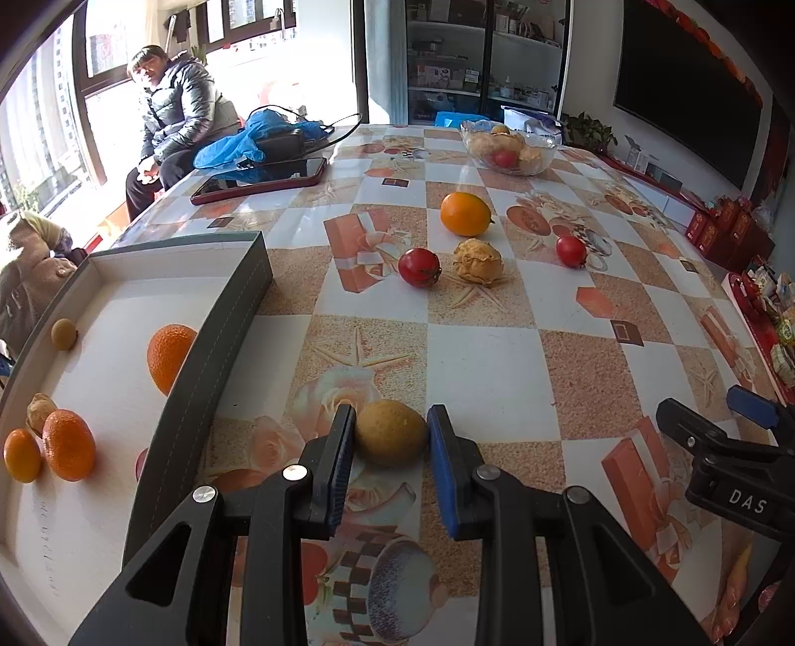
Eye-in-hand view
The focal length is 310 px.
With fake shallow focus locked on the nearest part of the scene, which of the small tan fruit at column 390, row 436 or the small red fruit at column 418, row 265 would look softer?
Answer:
The small red fruit
If someone viewed this photo upside down, would the small tan fruit at column 390, row 436 look lower than the small red fruit at column 418, row 265 to them?
Answer:
No
Turn the image upside down: which of the small red fruit at column 418, row 265 or the small tan fruit at column 390, row 436 would now appear higher?
Answer:
The small tan fruit
If this were one lens of a stereo pair, which would show the larger disparity between left and right images: the small red fruit at column 418, row 265 or the small tan fruit at column 390, row 436?
Answer:
The small tan fruit
